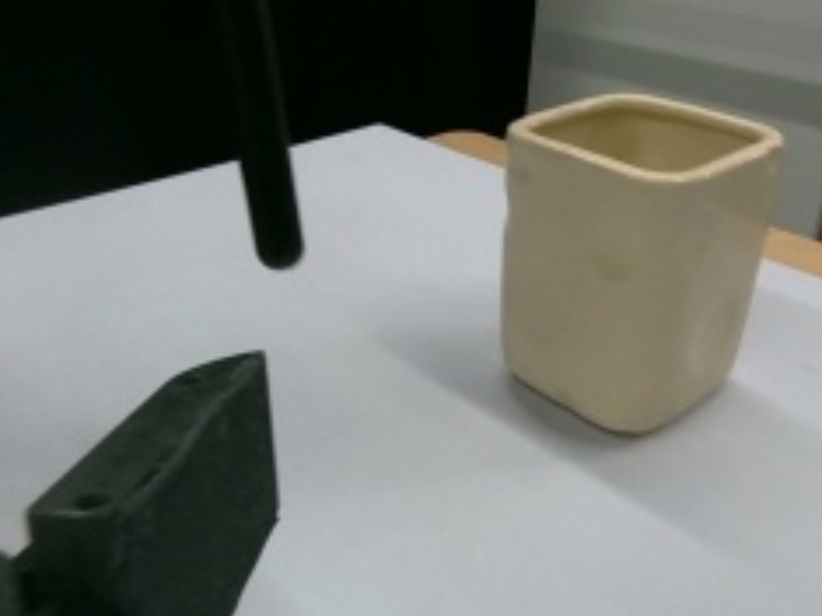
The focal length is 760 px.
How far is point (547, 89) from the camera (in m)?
1.798
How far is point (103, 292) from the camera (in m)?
0.381
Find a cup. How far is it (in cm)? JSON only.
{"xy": [638, 260], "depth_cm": 24.5}
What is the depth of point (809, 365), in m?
0.340
